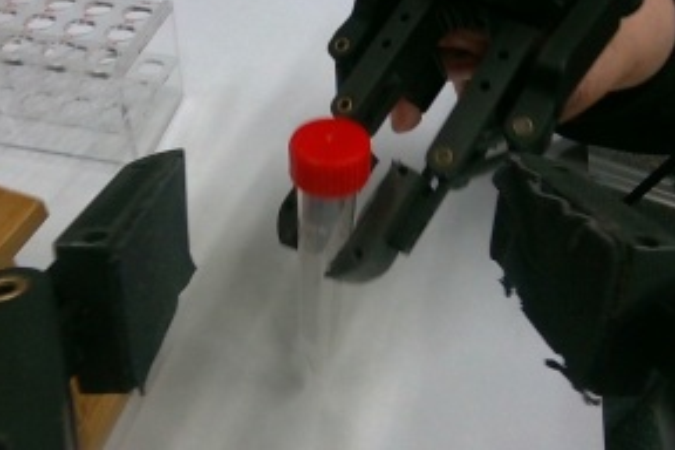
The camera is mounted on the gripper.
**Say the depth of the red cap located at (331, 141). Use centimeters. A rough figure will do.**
13 centimetres

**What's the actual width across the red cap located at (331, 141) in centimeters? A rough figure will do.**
2 centimetres

